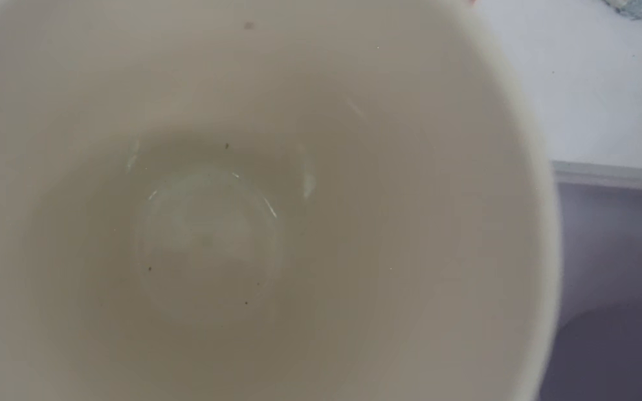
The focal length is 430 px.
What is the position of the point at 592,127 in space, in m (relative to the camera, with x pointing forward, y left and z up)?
(0.266, -0.129, 0.032)

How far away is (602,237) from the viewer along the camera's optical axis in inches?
10.12

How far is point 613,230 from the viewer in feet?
0.848

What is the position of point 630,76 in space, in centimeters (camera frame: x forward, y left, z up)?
(27.3, -14.8, 5.6)

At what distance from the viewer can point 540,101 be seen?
262 mm

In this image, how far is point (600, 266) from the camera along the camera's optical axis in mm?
255

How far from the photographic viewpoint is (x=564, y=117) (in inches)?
10.37

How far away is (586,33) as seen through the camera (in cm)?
27.1

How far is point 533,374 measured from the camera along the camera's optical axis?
5.6cm

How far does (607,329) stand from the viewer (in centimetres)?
22.8

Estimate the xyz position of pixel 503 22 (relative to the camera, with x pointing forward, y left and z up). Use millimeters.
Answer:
(262, -86, 83)

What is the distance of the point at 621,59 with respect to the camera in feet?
0.896
